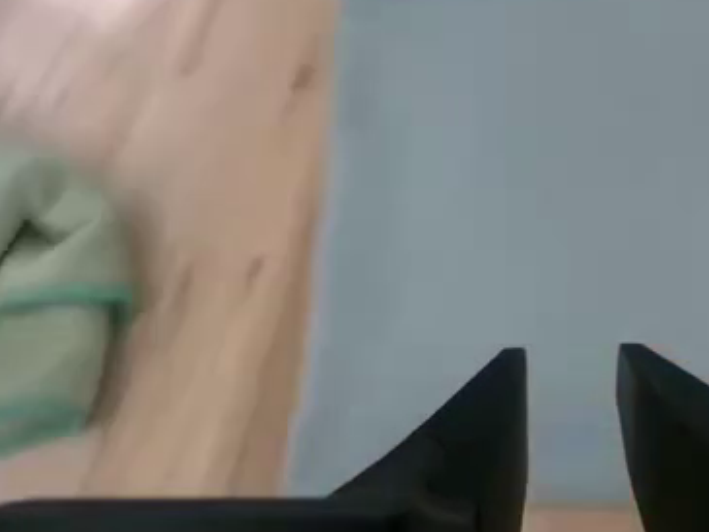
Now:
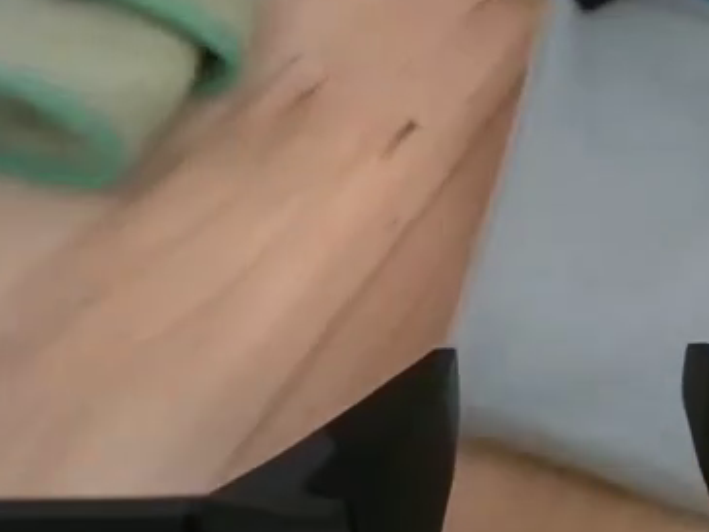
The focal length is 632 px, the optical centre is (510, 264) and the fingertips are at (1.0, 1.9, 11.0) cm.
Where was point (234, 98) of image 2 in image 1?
[143, 312]
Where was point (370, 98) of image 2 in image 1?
[225, 256]
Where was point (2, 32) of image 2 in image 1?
out of view
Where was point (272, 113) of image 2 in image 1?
[169, 307]
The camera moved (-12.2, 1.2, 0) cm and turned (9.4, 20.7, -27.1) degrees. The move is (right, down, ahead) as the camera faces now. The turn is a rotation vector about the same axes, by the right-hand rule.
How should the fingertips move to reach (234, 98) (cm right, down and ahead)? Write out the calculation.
In image 1: (143, 312)
Lens distortion: small
With the camera's turn undone = (143, 312) rotated by (-9.4, -20.7, 27.1) degrees = (-259, 146)
Shift in x = -259 - 234 = -493 px
Pixels from centre = -259 - 510 = -769 px
Depth = (focal length * move right - pixels from centre * move ahead) / shift = (632 * (-12.2) - (-769) * 0) / (-493) = (-7710.4 - 0) / (-493) = -7710.4 / (-493) = 15.6 cm
Right of the camera = (x - centre x) * depth / focal length = (234 - 510) * 15.6 / 632 = -6.8 cm
Down from the camera = (y - centre y) * depth / focal length = (98 - 264) * 15.6 / 632 = -4.1 cm
From the fingertips = (right, down, depth) - fingertips = (-6.8, -4.1, 15.6) - (1.0, 1.9, 11.0) = (-7.8, -6.0, 4.6) cm
Between the fingers? no
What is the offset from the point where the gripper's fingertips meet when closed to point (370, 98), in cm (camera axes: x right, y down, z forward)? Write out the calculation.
In image 1: (225, 256)
Lens distortion: small
With the camera's turn undone = (225, 256) rotated by (-9.4, -20.7, 27.1) degrees = (-85, 142)
Shift in x = -85 - 370 = -455 px
Pixels from centre = -85 - 510 = -595 px
Depth = (focal length * move right - pixels from centre * move ahead) / shift = (632 * (-12.2) - (-595) * 0) / (-455) = (-7710.4 - 0) / (-455) = -7710.4 / (-455) = 16.9 cm
Right of the camera = (x - centre x) * depth / focal length = (370 - 510) * 16.9 / 632 = -3.7 cm
Down from the camera = (y - centre y) * depth / focal length = (98 - 264) * 16.9 / 632 = -4.4 cm
From the fingertips = (right, down, depth) - fingertips = (-3.7, -4.4, 16.9) - (1.0, 1.9, 11.0) = (-4.7, -6.3, 5.9) cm
Between the fingers? no
